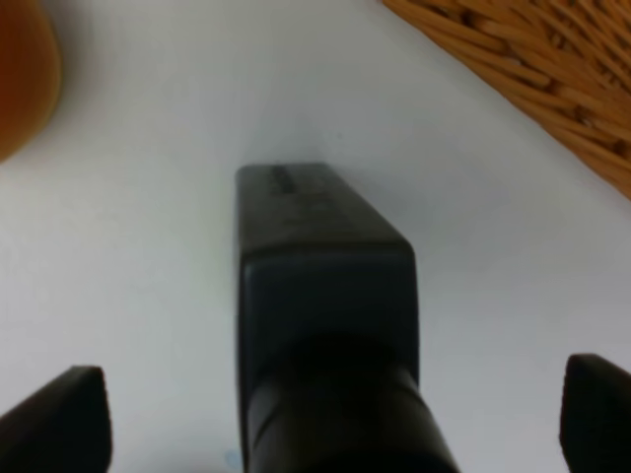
**Question:** Determine the lateral and vertical displacement of the end effector required to align it with the tan basket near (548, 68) in the tool frame. Give it in millimeters. Return JSON. Use signs: + is right and up.
**Answer:** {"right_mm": 51, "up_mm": 57}

**Question:** Ignoring left-right and up-down, how far ahead of the fingers along the approach axis is the tan basket? Give it in millimeters. Return JSON.
**Answer:** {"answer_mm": 49}

